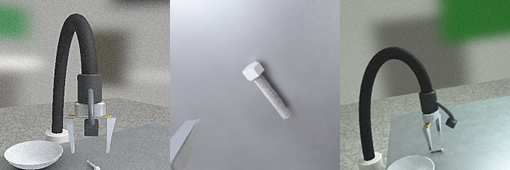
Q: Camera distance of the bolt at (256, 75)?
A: About 5 inches from the camera.
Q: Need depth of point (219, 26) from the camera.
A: Approximately 5 inches.
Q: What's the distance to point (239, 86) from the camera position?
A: Approximately 6 inches.
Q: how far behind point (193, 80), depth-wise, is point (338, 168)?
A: About 1 inch further away.
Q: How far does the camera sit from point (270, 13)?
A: 4 inches.
